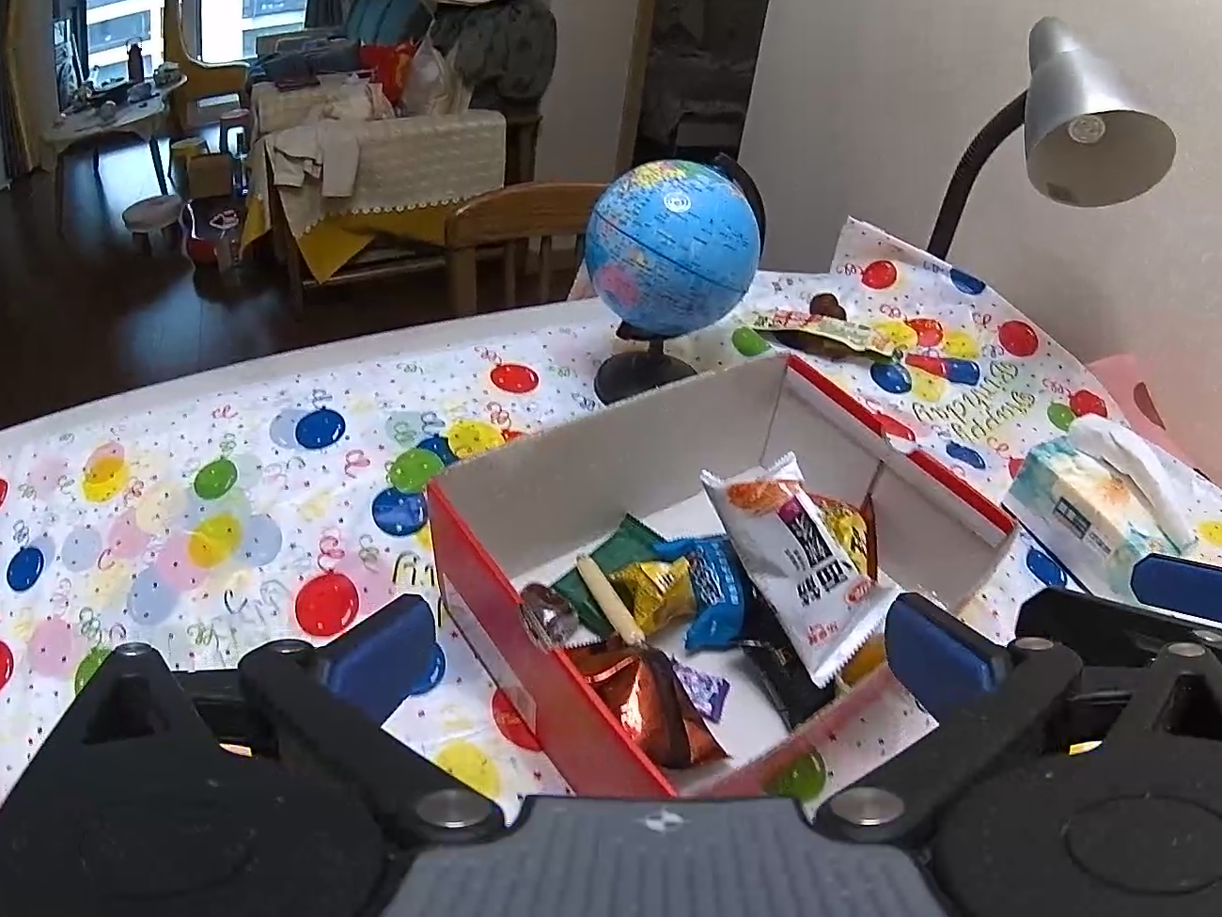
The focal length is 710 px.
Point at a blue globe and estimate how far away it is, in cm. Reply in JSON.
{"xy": [674, 255], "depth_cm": 48.5}
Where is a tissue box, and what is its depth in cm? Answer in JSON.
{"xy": [1101, 507], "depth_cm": 46.9}
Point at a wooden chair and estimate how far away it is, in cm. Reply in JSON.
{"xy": [517, 229], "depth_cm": 93.1}
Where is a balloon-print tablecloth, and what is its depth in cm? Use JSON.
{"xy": [196, 522], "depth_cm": 42.1}
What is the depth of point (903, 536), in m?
0.462
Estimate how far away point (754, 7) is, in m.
3.792
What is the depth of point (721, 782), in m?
0.251
